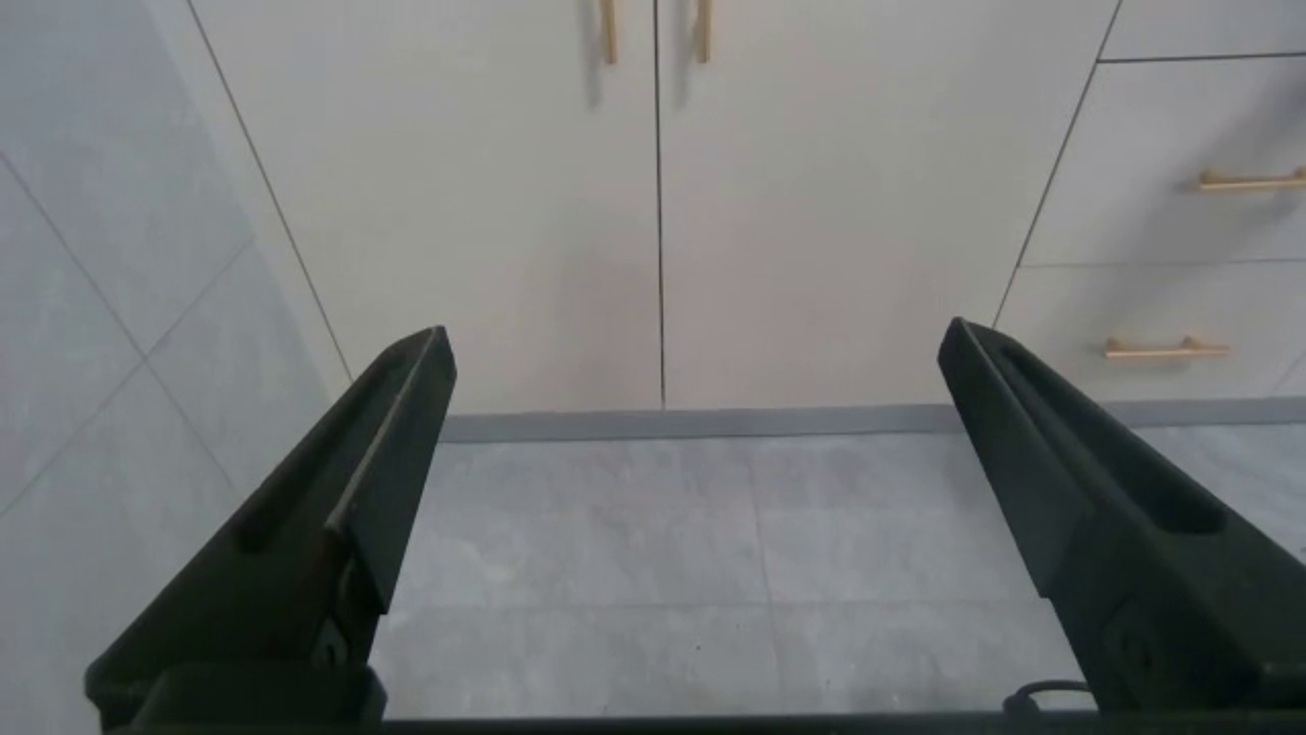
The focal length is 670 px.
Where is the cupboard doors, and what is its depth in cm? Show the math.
Pixel: (819, 184)
Edge pixels: (664, 204), (1037, 204)
Span in pixels = 1037 - 664 = 373 px
Real span ≈ 40.3 cm
Depth = focal length × real span / span in pixels = 670 × 40.3 / 373 = 72.4 cm
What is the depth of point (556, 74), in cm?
60.5
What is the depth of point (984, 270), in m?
0.766
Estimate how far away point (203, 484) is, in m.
0.601
